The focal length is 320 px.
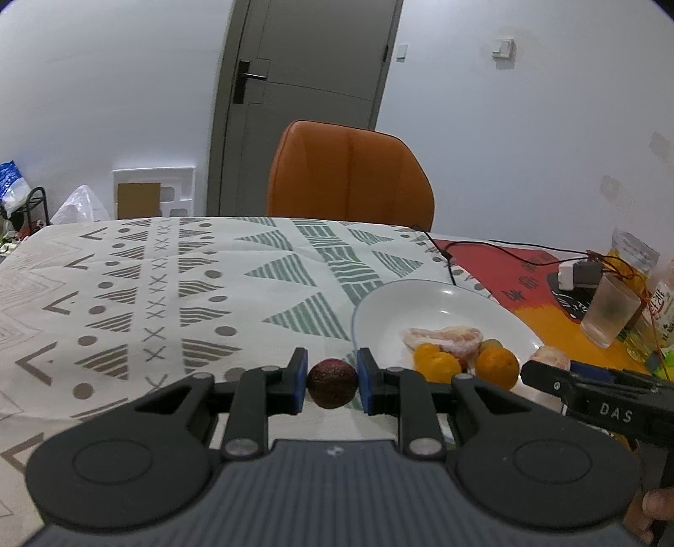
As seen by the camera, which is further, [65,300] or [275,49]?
[275,49]

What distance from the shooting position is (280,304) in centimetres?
30.4

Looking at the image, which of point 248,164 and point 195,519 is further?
point 248,164

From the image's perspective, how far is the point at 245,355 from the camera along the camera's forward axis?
0.785 feet

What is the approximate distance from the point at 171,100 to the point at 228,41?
0.404 meters

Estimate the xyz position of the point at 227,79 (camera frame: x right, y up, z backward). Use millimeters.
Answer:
(-527, 989, -1242)

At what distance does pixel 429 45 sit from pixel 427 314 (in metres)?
1.450

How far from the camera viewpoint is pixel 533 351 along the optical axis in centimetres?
26.7

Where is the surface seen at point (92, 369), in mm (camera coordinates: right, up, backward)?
(-186, -68, -181)

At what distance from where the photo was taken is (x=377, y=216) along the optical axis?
0.838 meters

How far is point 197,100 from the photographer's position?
125.2 cm

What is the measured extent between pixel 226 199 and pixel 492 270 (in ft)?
4.723

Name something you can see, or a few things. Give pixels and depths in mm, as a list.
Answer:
- small dark red round fruit (333, 382): 122 mm
- grey door (308, 84): 1394 mm
- orange chair (350, 177): 792 mm

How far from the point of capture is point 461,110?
103.4 centimetres

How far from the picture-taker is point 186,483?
44mm

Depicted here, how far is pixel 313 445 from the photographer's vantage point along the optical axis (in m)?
0.060

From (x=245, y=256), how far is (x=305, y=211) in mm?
355

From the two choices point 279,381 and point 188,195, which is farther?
point 188,195
